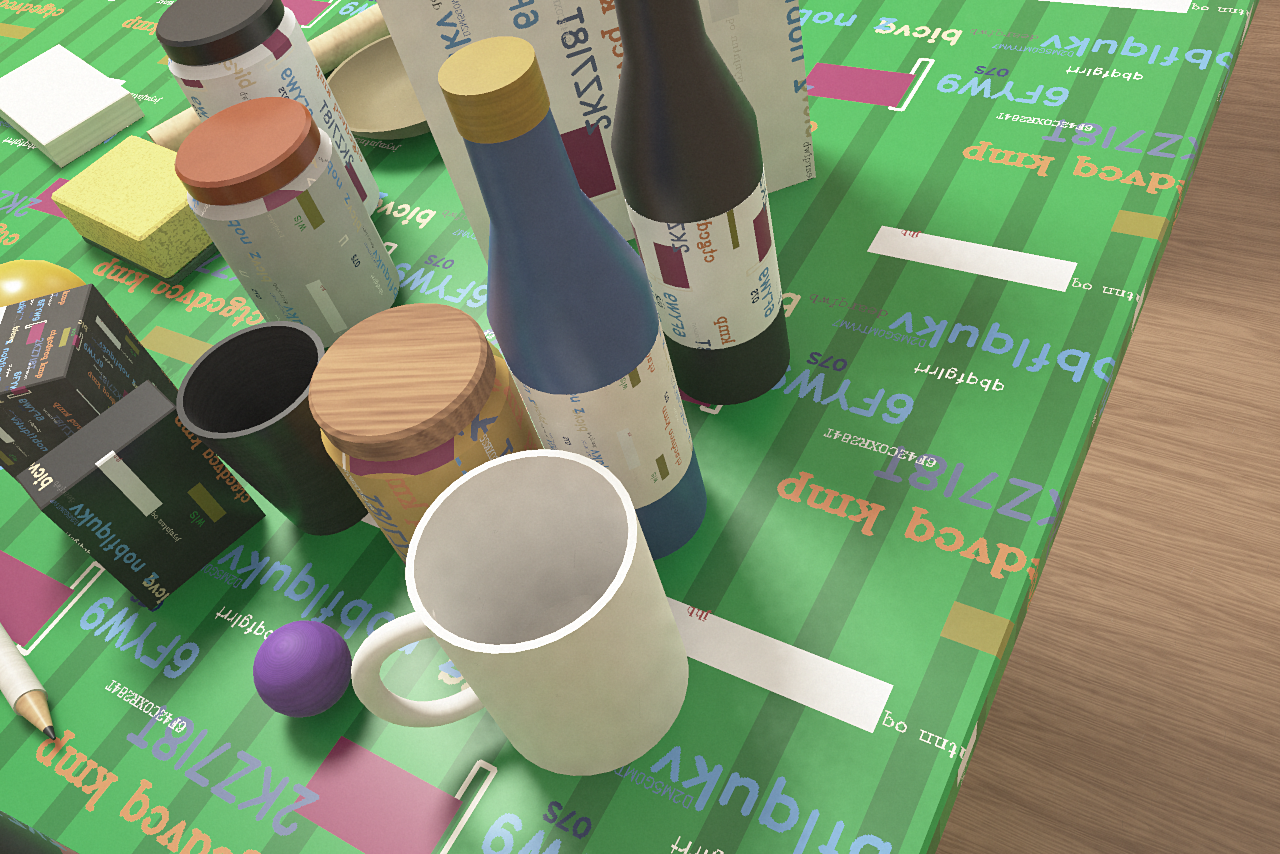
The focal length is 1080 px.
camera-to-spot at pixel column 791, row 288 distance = 563 millimetres
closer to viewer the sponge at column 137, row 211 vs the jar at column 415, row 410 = the jar
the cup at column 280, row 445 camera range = 460 millimetres
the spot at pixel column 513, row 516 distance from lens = 415 millimetres
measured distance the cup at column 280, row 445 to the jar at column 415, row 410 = 96 millimetres
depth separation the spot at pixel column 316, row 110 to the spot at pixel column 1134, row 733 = 692 millimetres
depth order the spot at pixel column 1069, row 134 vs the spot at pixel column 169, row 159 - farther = the spot at pixel column 169, row 159
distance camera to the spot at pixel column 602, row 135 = 560 millimetres
